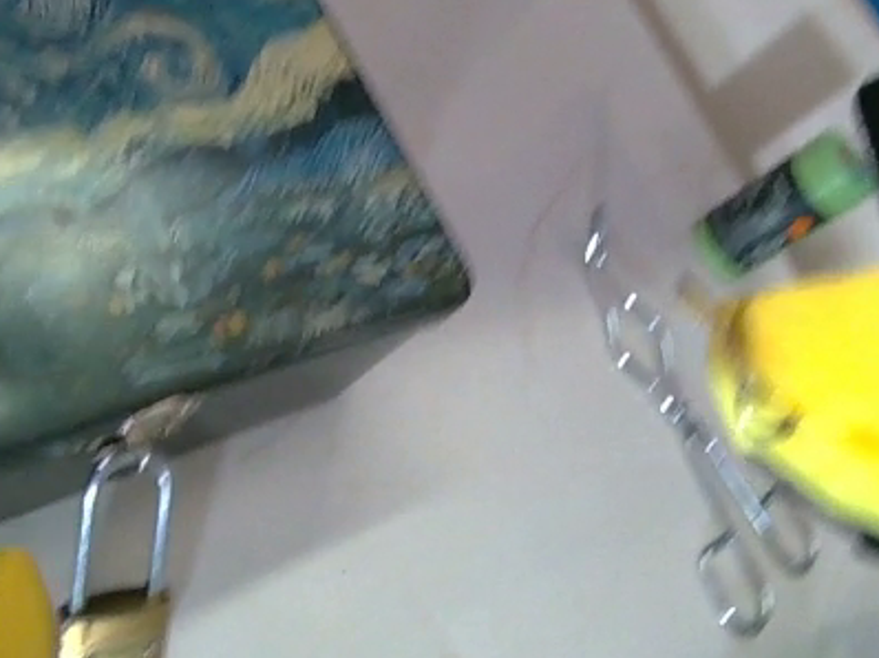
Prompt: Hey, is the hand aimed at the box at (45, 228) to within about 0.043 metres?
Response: Nope

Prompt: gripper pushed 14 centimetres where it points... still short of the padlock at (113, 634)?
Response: Nope

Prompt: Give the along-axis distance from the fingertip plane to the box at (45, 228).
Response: About 13 centimetres

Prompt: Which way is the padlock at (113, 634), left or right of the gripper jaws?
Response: Left

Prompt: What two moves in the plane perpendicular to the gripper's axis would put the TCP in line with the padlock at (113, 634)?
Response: Left by 10 centimetres; down by 12 centimetres

